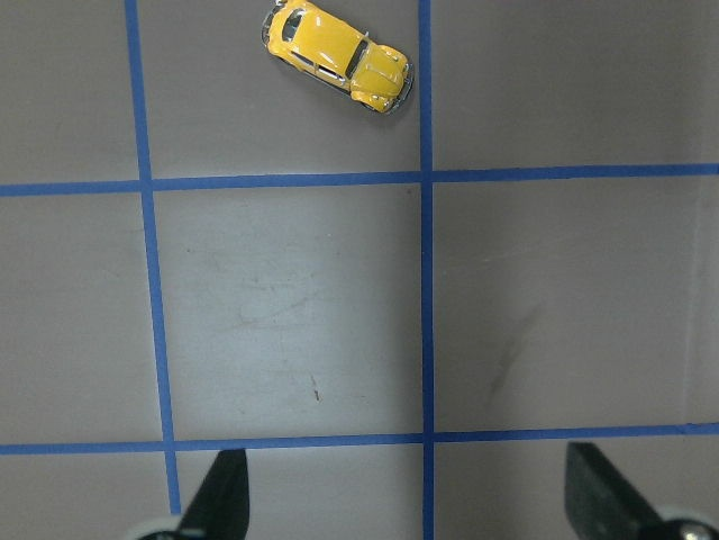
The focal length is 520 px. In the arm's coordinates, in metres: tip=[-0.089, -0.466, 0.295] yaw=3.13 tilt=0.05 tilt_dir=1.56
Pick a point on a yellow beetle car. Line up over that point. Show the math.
Yellow beetle car: at (308, 38)
Going straight down, the gripper lands at: (376, 284)
Gap right in the picture ≈ -0.052 m
Gap up in the picture ≈ 0.200 m
Picture right, in the arm's axes = (cos(yaw), sin(yaw)) = (cos(3.13), sin(3.13)) = (-1.000, 0.012)
Picture up, in the arm's axes = (-sin(yaw), cos(yaw)) = (-0.012, -1.000)
Move = gap right · picture right + gap up · picture up = -0.052 · (-1.000, 0.012) + 0.200 · (-0.012, -1.000) = (0.050, -0.201) m
Target = tip + move = (-0.089, -0.466) + (0.050, -0.201) = (-0.039, -0.667) m
Distance to move = √(0.050² + (-0.201)²) = 0.207 m
Already lined up (within 0.02 m)? 0.207 ≥ 0.02, so no
